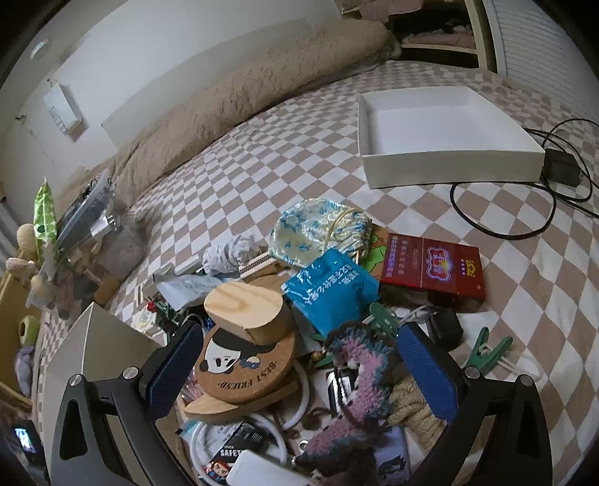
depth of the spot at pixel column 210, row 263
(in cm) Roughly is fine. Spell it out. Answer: twenty-seven centimetres
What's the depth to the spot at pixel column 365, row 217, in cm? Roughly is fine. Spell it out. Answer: twenty-two centimetres
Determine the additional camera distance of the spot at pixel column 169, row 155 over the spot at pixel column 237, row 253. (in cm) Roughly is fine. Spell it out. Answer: forty-four centimetres
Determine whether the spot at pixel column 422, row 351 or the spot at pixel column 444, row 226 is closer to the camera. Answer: the spot at pixel column 422, row 351
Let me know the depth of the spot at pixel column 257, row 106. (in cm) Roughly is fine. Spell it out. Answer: seventy centimetres
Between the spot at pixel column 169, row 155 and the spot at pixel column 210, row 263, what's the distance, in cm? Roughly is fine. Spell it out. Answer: sixty-nine centimetres
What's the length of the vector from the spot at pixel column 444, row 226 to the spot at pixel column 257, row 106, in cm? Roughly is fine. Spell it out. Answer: seventy-eight centimetres
